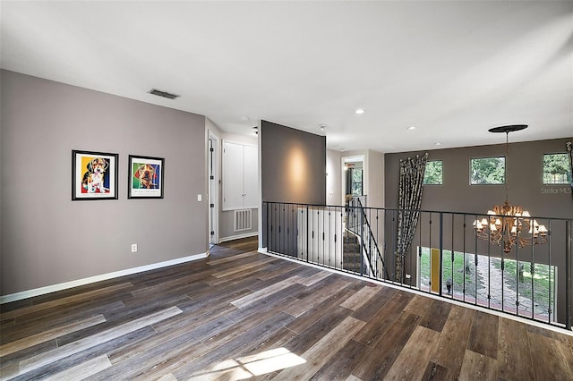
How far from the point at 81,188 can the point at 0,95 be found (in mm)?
1211

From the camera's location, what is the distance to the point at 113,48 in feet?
7.63

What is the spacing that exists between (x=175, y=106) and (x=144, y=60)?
1464 millimetres

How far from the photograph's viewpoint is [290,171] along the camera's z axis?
5.40 m

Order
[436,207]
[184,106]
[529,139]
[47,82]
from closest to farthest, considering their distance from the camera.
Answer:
[47,82], [184,106], [529,139], [436,207]

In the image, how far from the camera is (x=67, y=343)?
203 cm

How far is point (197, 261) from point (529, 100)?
18.6 feet

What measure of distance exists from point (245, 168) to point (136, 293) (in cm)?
390

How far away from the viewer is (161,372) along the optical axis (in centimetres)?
171

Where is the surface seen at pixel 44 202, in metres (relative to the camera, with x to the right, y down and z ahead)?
(-2.87, 0.14, 2.94)

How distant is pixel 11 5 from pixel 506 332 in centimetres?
472

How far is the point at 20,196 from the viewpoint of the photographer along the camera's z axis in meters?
2.78

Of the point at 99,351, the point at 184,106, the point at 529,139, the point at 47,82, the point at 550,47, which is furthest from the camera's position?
the point at 529,139

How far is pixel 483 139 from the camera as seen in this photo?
6398mm

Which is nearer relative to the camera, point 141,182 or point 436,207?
point 141,182

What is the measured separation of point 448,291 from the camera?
7789 millimetres

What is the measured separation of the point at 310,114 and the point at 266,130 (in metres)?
0.96

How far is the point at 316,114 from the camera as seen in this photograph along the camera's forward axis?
4.44 meters

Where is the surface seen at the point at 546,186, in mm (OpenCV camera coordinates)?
(6680, -103, 6352)

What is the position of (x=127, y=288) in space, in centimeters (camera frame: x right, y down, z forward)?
(-199, 123, 310)

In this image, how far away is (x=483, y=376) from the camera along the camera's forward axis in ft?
5.49

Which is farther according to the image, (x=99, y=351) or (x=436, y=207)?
(x=436, y=207)

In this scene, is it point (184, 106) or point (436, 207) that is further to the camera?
point (436, 207)
